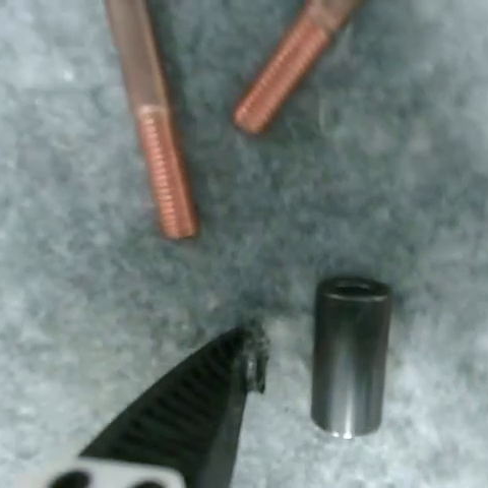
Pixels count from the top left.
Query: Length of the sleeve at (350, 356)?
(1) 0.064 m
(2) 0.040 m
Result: 2
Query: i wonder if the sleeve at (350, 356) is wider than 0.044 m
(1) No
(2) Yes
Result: 1
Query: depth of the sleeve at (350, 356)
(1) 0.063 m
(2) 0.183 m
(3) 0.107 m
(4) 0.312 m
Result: 3
